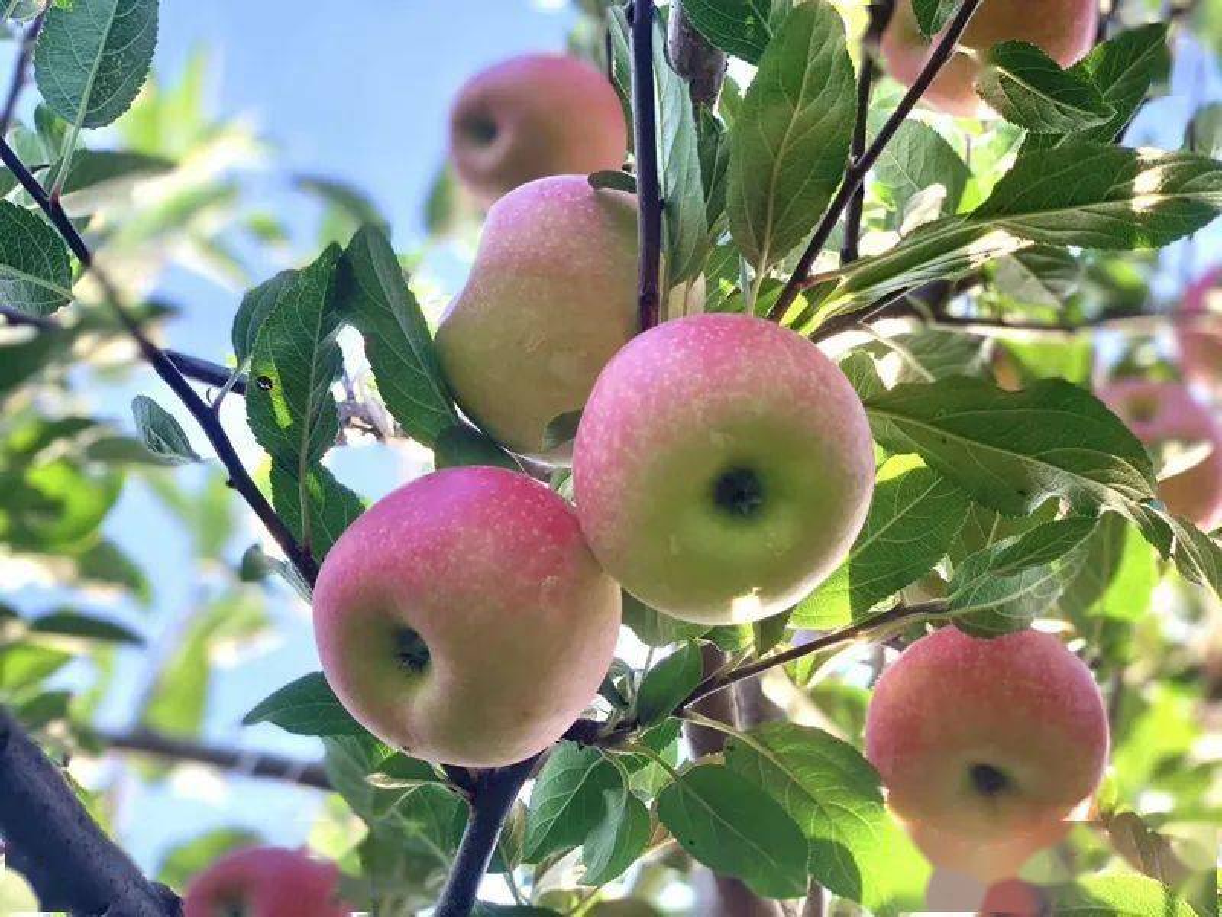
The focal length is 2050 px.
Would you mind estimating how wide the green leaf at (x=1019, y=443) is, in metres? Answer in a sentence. Width-wise, the green leaf at (x=1019, y=443) comes in at 0.035m.
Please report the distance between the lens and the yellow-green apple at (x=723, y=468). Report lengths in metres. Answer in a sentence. In camera coordinates, the yellow-green apple at (x=723, y=468) has a depth of 0.478m.
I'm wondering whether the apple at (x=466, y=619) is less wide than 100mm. yes
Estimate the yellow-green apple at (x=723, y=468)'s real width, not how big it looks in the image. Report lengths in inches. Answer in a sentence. To fit around the yellow-green apple at (x=723, y=468), the fingers should spread 2.8in.
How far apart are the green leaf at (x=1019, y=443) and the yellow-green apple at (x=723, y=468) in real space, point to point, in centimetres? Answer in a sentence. The Euclidean distance from the green leaf at (x=1019, y=443) to the yellow-green apple at (x=723, y=468) measures 9.8cm.
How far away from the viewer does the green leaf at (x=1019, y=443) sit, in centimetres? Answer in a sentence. The camera sees the green leaf at (x=1019, y=443) at a depth of 53.3cm.
